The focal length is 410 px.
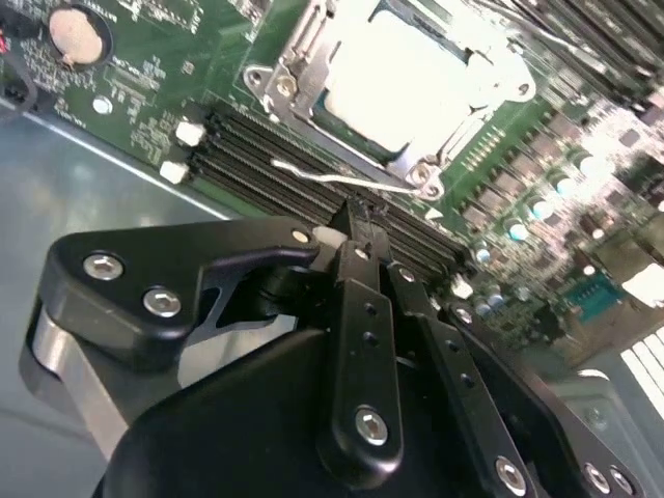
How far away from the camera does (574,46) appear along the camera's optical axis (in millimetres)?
155

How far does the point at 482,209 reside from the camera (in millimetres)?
196

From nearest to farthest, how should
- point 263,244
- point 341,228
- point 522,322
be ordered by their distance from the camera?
point 263,244
point 341,228
point 522,322

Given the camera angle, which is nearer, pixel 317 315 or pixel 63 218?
pixel 317 315

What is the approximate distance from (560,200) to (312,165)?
0.12 metres

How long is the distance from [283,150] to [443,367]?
128 mm

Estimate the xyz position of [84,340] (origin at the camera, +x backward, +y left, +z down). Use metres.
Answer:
(-0.068, 0.041, 0.016)

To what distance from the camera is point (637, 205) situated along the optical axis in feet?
0.63

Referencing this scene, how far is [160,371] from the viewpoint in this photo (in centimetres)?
7.0

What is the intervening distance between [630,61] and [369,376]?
164mm

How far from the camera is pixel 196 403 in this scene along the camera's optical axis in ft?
0.20

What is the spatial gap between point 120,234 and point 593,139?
18.7 cm

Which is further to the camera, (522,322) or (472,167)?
(522,322)

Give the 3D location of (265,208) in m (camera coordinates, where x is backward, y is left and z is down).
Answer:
(-0.202, 0.032, -0.019)

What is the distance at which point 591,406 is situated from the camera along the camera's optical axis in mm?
183

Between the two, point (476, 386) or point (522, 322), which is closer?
point (476, 386)

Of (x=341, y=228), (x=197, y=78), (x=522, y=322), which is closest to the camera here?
(x=341, y=228)

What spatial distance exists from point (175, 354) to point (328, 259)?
0.06 meters

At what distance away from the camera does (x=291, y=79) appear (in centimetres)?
16.3

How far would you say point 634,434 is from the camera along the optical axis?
0.564 feet

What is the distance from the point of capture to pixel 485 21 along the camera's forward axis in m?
0.15

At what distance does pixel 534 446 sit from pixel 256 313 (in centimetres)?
7.1

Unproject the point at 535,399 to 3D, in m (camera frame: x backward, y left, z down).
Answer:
(-0.094, -0.047, 0.035)
